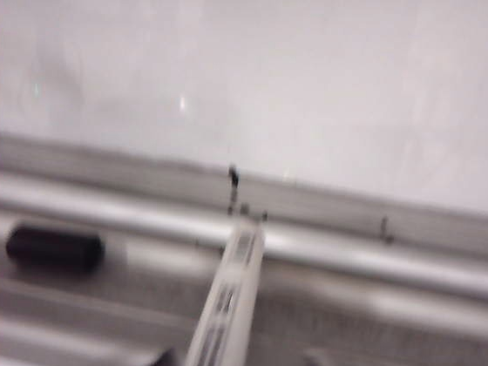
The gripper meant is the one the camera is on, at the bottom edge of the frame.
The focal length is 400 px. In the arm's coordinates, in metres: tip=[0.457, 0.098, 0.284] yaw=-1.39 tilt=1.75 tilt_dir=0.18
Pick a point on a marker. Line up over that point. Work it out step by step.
Marker: at (226, 323)
Spot straight below the gripper: (236, 362)
Error right in the picture ≈ -0.004 m
Error up in the picture ≈ 0.014 m
Picture right, in the arm's axes = (cos(yaw), sin(yaw)) = (cos(-1.39), sin(-1.39)) = (0.180, -0.984)
Picture up, in the arm's axes = (-sin(yaw), cos(yaw)) = (0.984, 0.180)
Move = error right * picture right + error up * picture up = -0.004 * (0.180, -0.984) + 0.014 * (0.984, 0.180) = (0.013, 0.006) m
Target = tip + move = (0.457, 0.098) + (0.013, 0.006) = (0.470, 0.104) m
Length of the move = sqrt(0.013^2 + 0.006^2) = 0.014 m
Lined up to begin with (within 0.02 m)? 0.014 < 0.02, so yes
